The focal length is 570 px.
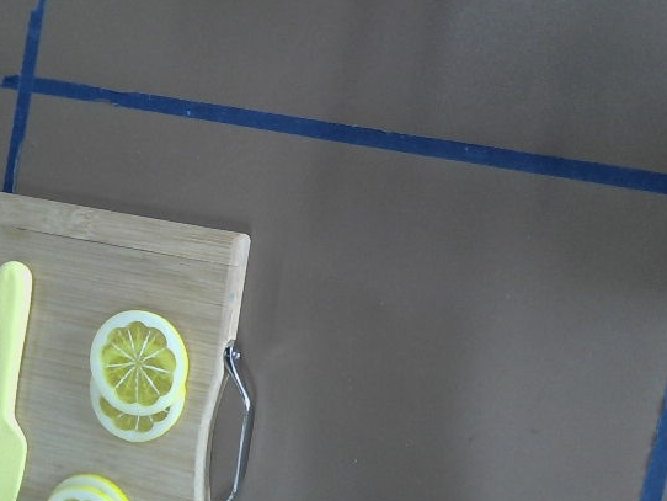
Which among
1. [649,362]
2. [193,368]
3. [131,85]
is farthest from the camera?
[131,85]

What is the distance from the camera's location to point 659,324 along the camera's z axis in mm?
284

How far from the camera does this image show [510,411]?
30.0 cm

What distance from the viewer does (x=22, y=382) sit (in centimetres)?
34.2

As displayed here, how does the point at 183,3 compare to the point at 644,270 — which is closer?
the point at 644,270

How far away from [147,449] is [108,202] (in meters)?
0.148

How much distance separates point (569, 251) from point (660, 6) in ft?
0.424

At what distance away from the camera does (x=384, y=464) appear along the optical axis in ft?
1.031

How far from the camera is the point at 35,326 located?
340 millimetres

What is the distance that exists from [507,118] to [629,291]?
10.8 cm

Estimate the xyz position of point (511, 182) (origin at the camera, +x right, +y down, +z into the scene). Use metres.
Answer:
(0.093, -0.036, 0.299)

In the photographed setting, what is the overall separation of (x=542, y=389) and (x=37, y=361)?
28.9 centimetres

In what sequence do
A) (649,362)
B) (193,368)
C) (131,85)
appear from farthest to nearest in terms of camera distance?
1. (131,85)
2. (193,368)
3. (649,362)

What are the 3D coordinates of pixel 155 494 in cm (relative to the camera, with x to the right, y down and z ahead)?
(-10.2, 14.0, 32.5)

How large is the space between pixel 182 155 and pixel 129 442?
0.556 feet

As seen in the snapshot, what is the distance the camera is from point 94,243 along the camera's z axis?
333 millimetres

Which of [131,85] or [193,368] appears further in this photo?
[131,85]

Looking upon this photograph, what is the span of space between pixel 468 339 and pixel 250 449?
5.55 inches

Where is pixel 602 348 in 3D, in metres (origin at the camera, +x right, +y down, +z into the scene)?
(0.138, 0.051, 0.290)

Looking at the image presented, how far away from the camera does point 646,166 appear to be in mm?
285

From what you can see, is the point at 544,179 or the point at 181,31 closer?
the point at 544,179

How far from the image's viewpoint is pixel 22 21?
359 millimetres

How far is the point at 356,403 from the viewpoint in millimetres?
317
